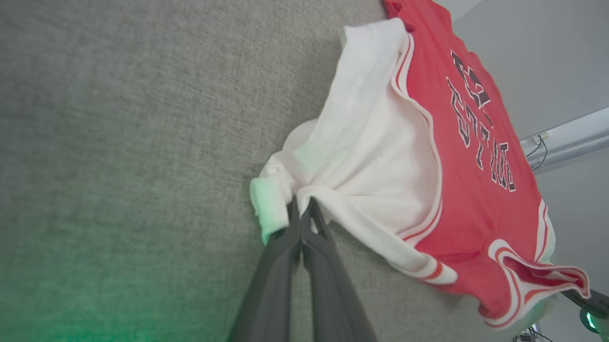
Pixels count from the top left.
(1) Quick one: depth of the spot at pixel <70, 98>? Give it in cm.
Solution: 6.1 cm
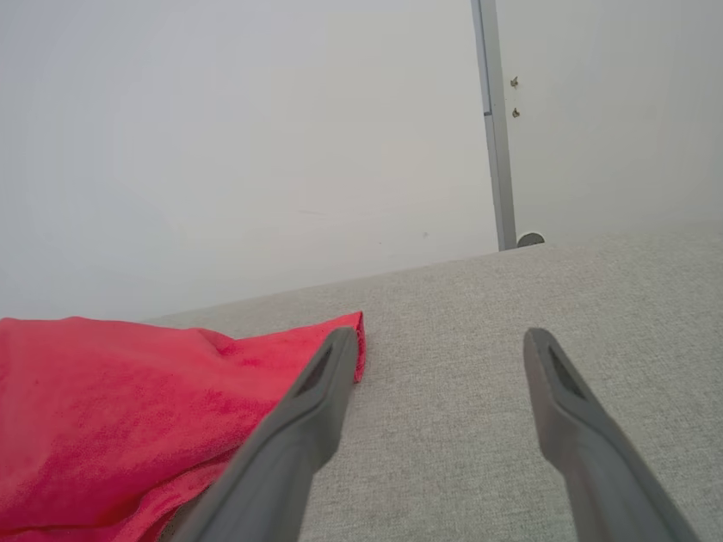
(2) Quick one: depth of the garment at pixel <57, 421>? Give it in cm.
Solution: 19.8 cm
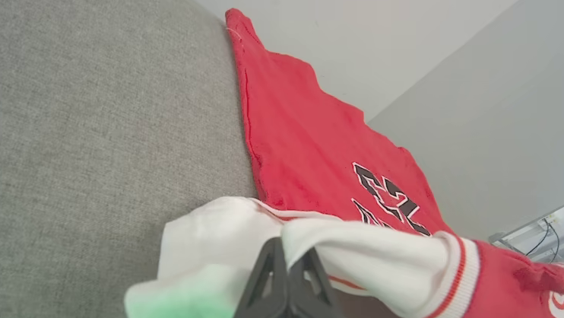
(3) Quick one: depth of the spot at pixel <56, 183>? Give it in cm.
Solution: 17.8 cm
